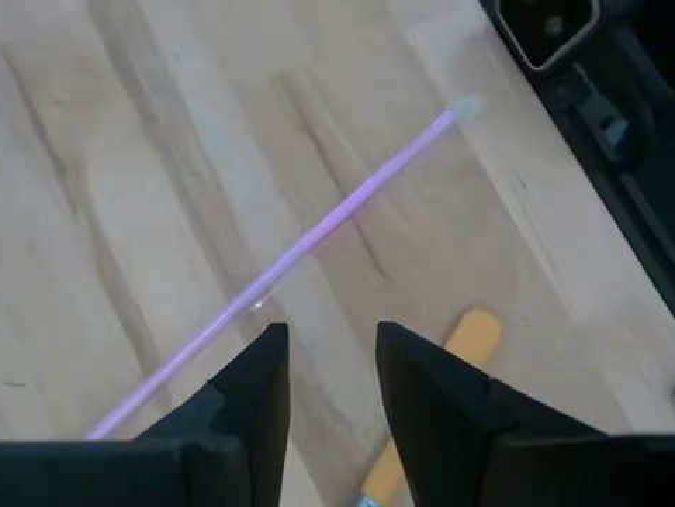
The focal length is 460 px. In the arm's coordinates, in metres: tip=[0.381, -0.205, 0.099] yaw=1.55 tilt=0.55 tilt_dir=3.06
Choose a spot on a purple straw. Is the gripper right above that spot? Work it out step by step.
Purple straw: pixel (288, 258)
Spot straight below the gripper: (304, 343)
Gap right in the picture ~ -0.007 m
Gap up in the picture ~ 0.039 m
Picture right, in the arm's axes = (cos(yaw), sin(yaw)) = (cos(1.55), sin(1.55)) = (0.021, 1.000)
Picture up, in the arm's axes = (-sin(yaw), cos(yaw)) = (-1.000, 0.021)
Move = gap right * picture right + gap up * picture up = -0.007 * (0.021, 1.000) + 0.039 * (-1.000, 0.021) = (-0.039, -0.006) m
Goal = tip + move = (0.381, -0.205) + (-0.039, -0.006) = (0.342, -0.211) m
Distance to move = sqrt((-0.039)**2 + (-0.006)**2) = 0.039 m
Lined up (within 0.02 m)? 0.039 >= 0.02, so no
